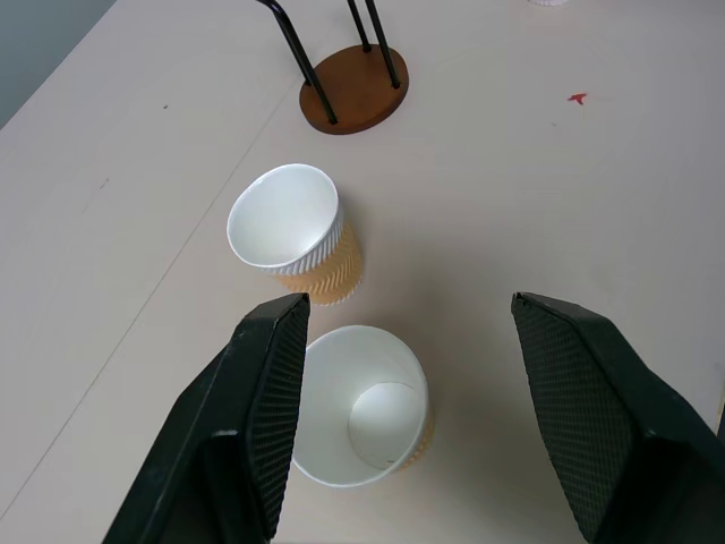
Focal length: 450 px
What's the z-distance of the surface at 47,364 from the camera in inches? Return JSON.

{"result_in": 15.0}

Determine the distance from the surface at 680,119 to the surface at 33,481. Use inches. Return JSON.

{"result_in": 21.4}

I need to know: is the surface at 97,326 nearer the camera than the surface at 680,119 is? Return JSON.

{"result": false}

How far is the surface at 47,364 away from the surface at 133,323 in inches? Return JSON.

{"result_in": 3.4}

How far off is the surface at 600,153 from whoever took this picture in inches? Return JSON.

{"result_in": 12.5}

